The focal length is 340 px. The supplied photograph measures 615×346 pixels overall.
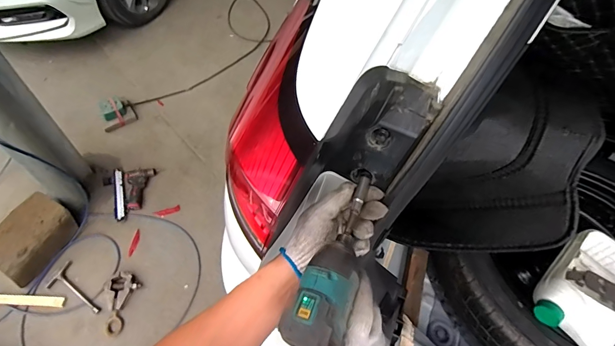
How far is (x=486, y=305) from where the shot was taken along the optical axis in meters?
0.822

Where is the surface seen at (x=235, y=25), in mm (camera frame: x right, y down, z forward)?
(-547, -1104, 2451)

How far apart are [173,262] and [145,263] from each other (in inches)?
4.58

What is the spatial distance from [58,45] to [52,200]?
3.510 feet

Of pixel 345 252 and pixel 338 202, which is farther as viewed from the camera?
pixel 338 202

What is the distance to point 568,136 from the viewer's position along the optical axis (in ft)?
1.762

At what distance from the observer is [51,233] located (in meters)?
1.283

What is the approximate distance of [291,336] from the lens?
0.326m

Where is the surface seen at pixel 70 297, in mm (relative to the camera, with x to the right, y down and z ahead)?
(-964, 502, 1311)

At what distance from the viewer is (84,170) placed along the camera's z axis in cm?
148.9

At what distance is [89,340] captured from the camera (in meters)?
1.243

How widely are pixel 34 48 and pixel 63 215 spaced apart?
1.124m

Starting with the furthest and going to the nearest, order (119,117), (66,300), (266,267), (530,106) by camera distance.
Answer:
(119,117) > (66,300) > (530,106) > (266,267)

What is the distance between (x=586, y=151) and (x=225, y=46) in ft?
6.729

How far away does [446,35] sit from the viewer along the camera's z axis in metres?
0.384

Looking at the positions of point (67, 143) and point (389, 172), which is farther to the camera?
point (67, 143)

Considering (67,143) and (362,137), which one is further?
(67,143)

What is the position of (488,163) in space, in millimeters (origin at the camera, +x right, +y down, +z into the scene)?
(282, -17, 578)

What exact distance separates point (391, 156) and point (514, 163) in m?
0.273

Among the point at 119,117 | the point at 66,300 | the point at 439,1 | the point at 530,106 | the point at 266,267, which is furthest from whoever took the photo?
the point at 119,117

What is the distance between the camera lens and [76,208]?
4.848 feet

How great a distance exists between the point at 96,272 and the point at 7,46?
4.522 feet

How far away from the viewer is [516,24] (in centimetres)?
33.4
